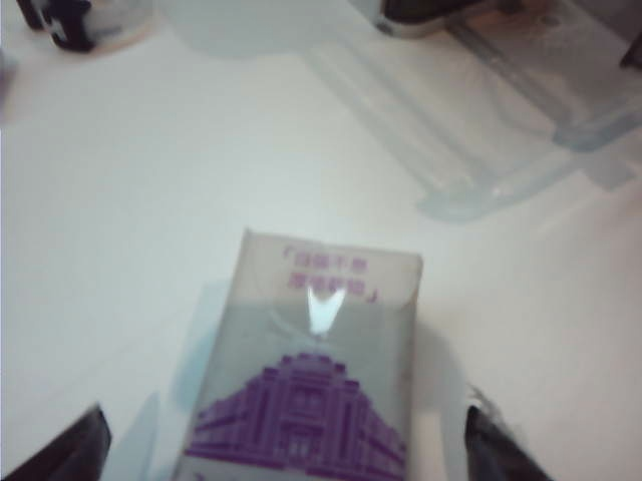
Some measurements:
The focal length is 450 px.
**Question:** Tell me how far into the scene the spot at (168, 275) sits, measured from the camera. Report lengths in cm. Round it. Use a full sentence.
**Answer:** The distance from the camera to the spot at (168, 275) is 15 cm.

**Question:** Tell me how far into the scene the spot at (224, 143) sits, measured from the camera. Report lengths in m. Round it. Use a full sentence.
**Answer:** The spot at (224, 143) sits 0.19 m from the camera.

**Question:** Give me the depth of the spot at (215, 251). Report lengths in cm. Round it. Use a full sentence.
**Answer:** In this image, the depth of the spot at (215, 251) is roughly 16 cm.

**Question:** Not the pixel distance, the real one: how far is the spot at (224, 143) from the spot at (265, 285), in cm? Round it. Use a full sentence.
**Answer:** The straight-line distance between the spot at (224, 143) and the spot at (265, 285) is 9 cm.

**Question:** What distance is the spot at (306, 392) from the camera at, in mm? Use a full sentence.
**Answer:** The range from the camera to the spot at (306, 392) is 103 mm.

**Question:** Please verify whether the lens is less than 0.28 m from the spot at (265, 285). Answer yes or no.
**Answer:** yes

